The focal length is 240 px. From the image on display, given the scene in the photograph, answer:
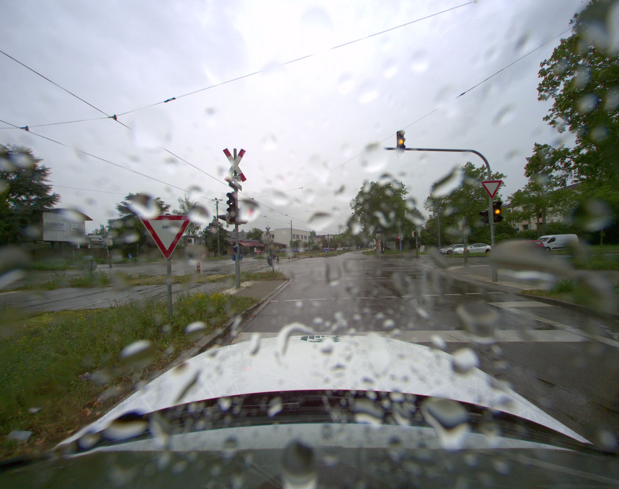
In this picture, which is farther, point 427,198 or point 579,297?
point 427,198

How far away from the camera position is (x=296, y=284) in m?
9.74

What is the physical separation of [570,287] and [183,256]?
56906 mm

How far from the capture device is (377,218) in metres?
48.8

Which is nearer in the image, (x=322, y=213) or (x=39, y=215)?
(x=322, y=213)

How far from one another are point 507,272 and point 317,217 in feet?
88.1

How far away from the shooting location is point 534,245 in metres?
29.0

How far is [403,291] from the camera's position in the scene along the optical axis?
25.2 feet

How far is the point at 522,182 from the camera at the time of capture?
28.5 ft

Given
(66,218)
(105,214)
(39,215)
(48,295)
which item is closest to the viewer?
(105,214)

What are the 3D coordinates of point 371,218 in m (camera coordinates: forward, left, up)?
(48.95, -12.82, 5.38)

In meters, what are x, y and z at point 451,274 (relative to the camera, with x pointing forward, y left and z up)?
(11.38, -6.92, -1.46)

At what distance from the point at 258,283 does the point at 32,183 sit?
49.0 metres

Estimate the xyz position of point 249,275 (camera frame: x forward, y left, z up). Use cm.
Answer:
(1180, 295, -149)

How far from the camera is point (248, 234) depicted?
69.5 m

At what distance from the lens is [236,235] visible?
908 centimetres

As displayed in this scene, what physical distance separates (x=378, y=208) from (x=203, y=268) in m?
41.6

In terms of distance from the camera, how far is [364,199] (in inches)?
1922

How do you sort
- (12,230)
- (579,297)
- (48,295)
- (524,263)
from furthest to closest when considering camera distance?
(12,230) > (524,263) > (48,295) > (579,297)

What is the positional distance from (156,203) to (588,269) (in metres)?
82.5

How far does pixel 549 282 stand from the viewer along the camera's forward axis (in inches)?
268

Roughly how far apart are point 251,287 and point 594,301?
9462mm

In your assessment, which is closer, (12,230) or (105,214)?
(105,214)
